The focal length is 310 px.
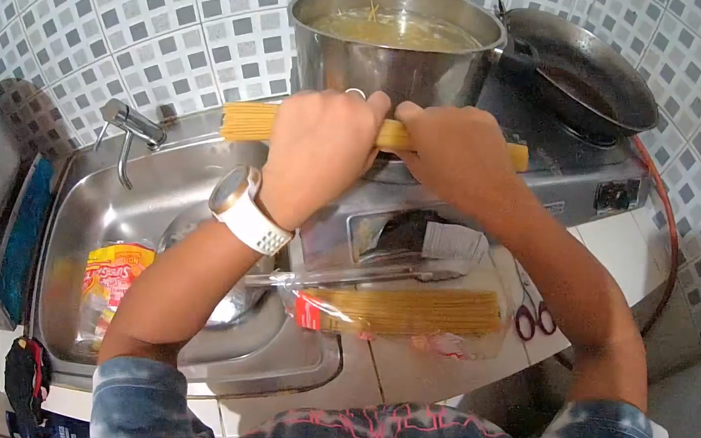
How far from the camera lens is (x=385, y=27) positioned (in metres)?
0.39

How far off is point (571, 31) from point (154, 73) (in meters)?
0.90

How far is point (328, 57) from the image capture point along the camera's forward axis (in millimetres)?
332

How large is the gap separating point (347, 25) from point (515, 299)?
455mm

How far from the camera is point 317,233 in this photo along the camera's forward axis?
1.235 feet

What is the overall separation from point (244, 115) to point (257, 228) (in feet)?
0.32

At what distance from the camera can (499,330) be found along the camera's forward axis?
352 mm

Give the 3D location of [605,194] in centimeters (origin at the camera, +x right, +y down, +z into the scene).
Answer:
(45.0, -4.2, 41.6)

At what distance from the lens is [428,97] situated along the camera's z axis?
35.8 centimetres

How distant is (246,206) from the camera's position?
0.612 ft

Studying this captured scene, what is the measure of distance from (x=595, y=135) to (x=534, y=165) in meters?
0.21

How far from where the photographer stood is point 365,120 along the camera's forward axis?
0.20 meters

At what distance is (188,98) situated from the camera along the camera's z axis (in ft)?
1.80

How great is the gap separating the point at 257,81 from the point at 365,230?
40.8cm

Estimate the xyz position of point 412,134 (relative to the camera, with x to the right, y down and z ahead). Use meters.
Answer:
(0.046, -0.063, 0.223)

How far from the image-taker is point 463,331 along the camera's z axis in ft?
1.17

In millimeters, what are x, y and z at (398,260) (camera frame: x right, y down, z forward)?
(59, 52, 387)
